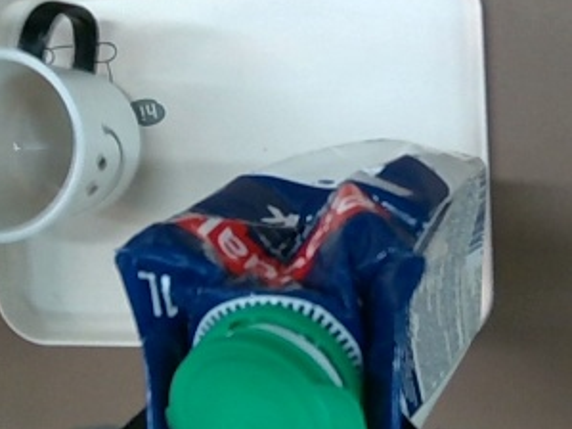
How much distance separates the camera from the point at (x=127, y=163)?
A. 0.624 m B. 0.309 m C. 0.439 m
C

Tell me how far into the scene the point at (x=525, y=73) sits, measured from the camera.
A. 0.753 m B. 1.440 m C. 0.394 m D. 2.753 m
C

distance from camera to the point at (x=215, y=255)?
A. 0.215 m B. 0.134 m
B

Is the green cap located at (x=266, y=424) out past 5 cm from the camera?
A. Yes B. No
A

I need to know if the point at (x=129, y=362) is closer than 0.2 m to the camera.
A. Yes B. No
B

